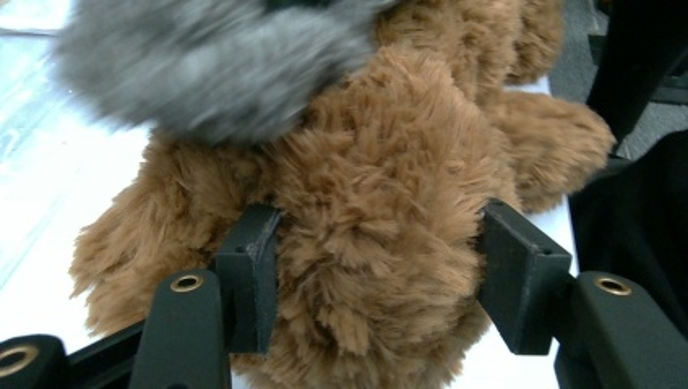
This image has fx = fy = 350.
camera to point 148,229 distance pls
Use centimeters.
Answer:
9.0
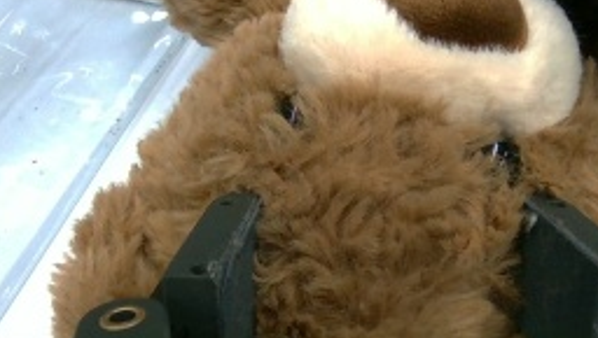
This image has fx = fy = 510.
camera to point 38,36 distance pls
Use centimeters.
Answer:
28.7
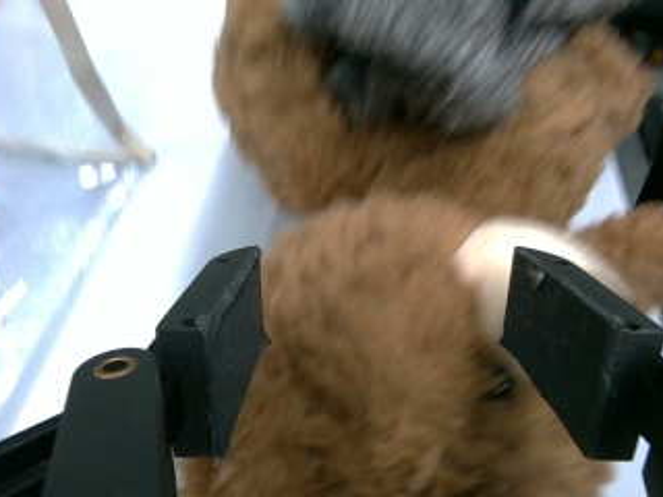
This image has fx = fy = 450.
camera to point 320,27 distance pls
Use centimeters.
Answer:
14.6
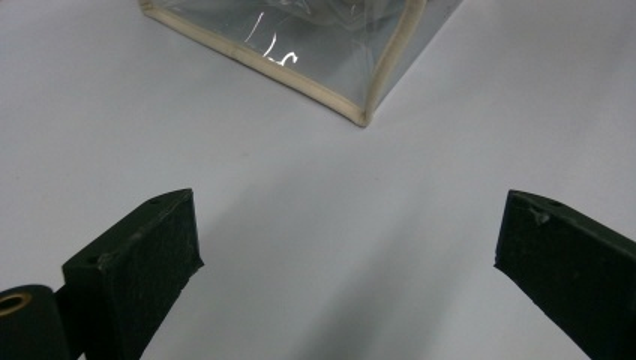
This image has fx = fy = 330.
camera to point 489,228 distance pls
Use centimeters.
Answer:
18.3
